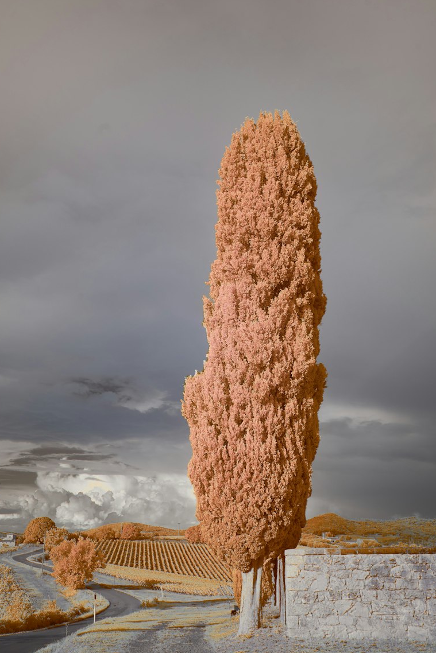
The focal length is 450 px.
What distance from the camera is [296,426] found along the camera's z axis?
50.1ft

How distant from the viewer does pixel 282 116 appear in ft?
63.3

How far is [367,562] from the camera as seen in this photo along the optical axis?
13591 millimetres

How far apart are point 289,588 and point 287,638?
1.30 meters

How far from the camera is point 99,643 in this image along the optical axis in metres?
14.7

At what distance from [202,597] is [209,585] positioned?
23.6 feet

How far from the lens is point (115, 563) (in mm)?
73853

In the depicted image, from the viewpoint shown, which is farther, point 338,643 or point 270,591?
point 270,591

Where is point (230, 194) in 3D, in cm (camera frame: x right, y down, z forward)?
(48, -531, 1824)

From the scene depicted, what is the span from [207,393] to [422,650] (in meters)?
9.30

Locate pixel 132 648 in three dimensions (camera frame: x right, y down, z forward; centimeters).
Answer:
(-260, 976, 1359)

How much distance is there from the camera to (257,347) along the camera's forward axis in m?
15.6

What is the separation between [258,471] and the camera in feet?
48.6

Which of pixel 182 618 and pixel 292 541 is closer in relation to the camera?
pixel 292 541

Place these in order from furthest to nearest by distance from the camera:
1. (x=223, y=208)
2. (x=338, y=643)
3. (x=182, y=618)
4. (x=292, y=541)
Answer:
(x=182, y=618)
(x=223, y=208)
(x=292, y=541)
(x=338, y=643)

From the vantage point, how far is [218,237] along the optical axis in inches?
713

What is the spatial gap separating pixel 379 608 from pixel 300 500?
368cm

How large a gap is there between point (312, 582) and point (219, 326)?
28.7 ft

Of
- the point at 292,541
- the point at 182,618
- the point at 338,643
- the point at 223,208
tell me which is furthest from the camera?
the point at 182,618

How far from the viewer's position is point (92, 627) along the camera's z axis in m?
22.4

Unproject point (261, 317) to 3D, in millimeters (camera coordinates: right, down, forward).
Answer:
(1510, -344, 16022)

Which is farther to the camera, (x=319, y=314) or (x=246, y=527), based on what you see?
(x=319, y=314)

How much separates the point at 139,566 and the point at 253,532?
68530mm
